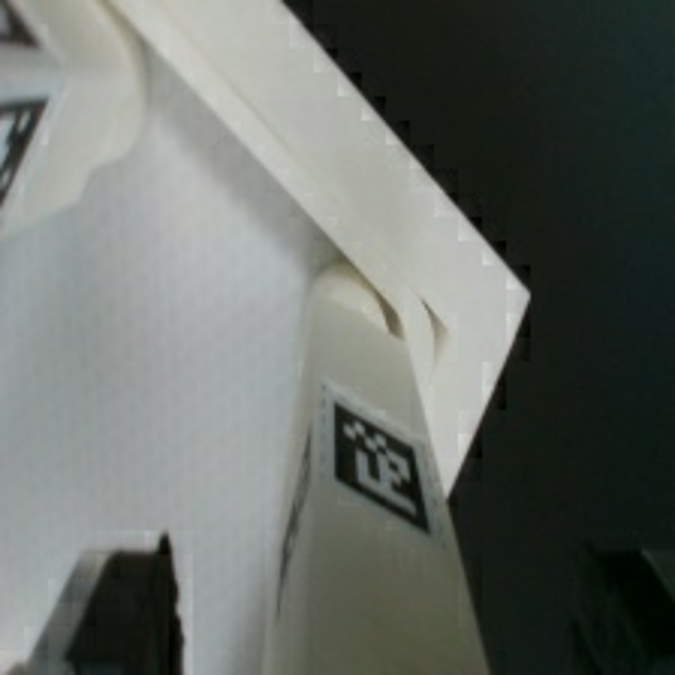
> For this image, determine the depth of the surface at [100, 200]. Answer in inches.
7.1 in
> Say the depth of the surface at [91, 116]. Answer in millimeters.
135 mm
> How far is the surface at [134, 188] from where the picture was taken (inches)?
7.1 in
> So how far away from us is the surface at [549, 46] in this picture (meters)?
0.183 m
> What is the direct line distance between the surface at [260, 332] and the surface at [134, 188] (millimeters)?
56 mm
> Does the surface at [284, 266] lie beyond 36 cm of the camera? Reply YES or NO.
NO
